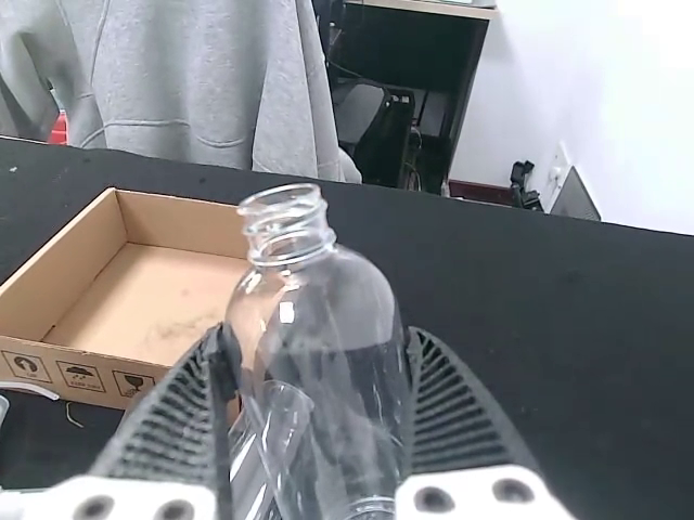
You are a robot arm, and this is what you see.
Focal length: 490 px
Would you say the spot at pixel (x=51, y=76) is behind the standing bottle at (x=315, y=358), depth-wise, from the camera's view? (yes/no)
yes
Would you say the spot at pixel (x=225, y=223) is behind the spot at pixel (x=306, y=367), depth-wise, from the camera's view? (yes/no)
yes
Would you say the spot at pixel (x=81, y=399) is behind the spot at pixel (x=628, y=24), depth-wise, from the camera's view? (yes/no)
no
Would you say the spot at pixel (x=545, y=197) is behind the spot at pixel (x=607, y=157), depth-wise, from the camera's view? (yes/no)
yes
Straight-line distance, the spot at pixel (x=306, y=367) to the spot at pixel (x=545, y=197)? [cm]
172.1 cm
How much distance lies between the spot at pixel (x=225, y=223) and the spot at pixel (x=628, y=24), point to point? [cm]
123.3 cm
